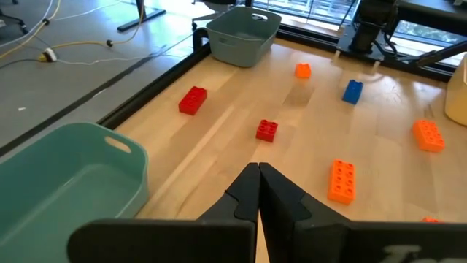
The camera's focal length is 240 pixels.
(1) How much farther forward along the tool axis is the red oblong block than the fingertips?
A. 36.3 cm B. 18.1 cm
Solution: A
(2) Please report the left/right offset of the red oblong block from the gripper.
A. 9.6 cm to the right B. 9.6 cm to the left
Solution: B
